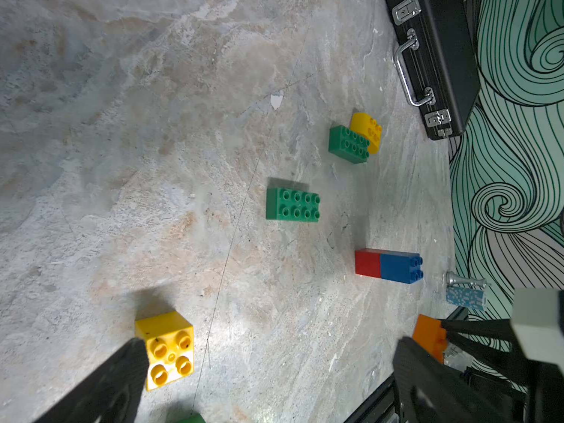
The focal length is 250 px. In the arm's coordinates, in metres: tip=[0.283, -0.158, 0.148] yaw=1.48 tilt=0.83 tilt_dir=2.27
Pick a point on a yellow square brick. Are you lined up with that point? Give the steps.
Yellow square brick: pixel (165, 332)
Spot straight below the gripper: (165, 281)
Gap right in the image ≈ -0.009 m
Gap up in the image ≈ -0.026 m
Image right, in the arm's axes = (cos(yaw), sin(yaw)) = (cos(1.48), sin(1.48)) = (0.091, 0.996)
Image up, in the arm's axes = (-sin(yaw), cos(yaw)) = (-0.996, 0.091)
Move = gap right × image right + gap up × image up = -0.009 × (0.091, 0.996) + (-0.026) × (-0.996, 0.091) = (0.025, -0.011) m
Target = tip + move = (0.283, -0.158) + (0.025, -0.011) = (0.308, -0.169) m
Length of the move = √(0.025² + (-0.011)²) = 0.027 m
Lined up (within 0.02 m)? 0.027 ≥ 0.02, so no
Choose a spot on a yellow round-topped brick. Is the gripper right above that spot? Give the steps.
Yellow round-topped brick: pixel (363, 124)
Spot straight below the gripper: (165, 281)
Gap right in the image ≈ 0.270 m
Gap up in the image ≈ 0.179 m
Image right, in the arm's axes = (cos(yaw), sin(yaw)) = (cos(1.48), sin(1.48)) = (0.091, 0.996)
Image up, in the arm's axes = (-sin(yaw), cos(yaw)) = (-0.996, 0.091)
Move = gap right × image right + gap up × image up = 0.270 × (0.091, 0.996) + 0.179 × (-0.996, 0.091) = (-0.154, 0.285) m
Target = tip + move = (0.283, -0.158) + (-0.154, 0.285) = (0.129, 0.127) m
Length of the move = √((-0.154)² + 0.285²) = 0.324 m
Lined up (within 0.02 m)? 0.324 ≥ 0.02, so no
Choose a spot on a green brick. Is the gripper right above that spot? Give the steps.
Green brick: pixel (290, 204)
Spot straight below the gripper: (165, 281)
Gap right in the image ≈ 0.123 m
Gap up in the image ≈ 0.063 m
Image right, in the arm's axes = (cos(yaw), sin(yaw)) = (cos(1.48), sin(1.48)) = (0.091, 0.996)
Image up, in the arm's axes = (-sin(yaw), cos(yaw)) = (-0.996, 0.091)
Move = gap right × image right + gap up × image up = 0.123 × (0.091, 0.996) + 0.063 × (-0.996, 0.091) = (-0.052, 0.128) m
Target = tip + move = (0.283, -0.158) + (-0.052, 0.128) = (0.231, -0.030) m
Length of the move = √((-0.052)² + 0.128²) = 0.138 m
Lined up (within 0.02 m)? 0.138 ≥ 0.02, so no
